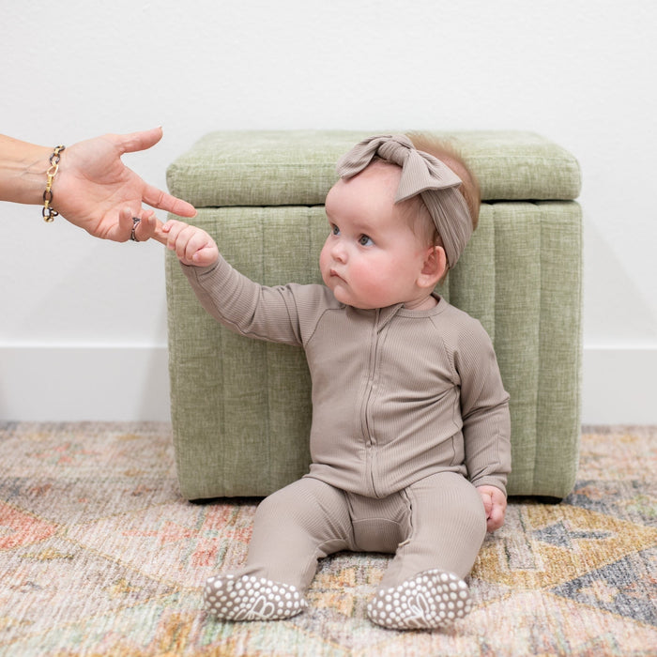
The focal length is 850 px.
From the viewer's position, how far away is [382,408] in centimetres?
118

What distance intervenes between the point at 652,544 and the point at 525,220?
50 cm

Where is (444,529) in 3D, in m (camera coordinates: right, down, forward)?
(0.15, 0.26, 1.09)

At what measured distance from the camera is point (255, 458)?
134 cm

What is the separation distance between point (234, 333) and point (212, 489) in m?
0.26

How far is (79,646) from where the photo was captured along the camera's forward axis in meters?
0.96

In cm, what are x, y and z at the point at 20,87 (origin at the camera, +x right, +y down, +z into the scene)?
(-61, -47, 166)

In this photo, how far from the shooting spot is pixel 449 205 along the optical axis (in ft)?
3.74

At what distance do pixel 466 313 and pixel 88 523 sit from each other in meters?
0.66

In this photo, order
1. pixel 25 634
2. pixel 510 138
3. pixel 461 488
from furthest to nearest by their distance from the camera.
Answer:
pixel 510 138, pixel 461 488, pixel 25 634

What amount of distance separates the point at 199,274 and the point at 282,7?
2.37 feet

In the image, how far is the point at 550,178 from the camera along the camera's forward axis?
4.10 feet

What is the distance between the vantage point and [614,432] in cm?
171

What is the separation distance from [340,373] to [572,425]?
15.5 inches

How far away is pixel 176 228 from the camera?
1133 millimetres

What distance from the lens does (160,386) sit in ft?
5.82

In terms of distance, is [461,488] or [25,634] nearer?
[25,634]

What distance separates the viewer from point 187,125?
5.50 feet

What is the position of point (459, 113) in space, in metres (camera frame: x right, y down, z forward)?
(0.26, -0.42, 1.67)

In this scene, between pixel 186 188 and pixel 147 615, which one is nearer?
pixel 147 615

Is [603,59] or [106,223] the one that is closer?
[106,223]

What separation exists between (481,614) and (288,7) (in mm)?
1164

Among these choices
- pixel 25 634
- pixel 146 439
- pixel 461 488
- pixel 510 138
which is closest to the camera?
pixel 25 634
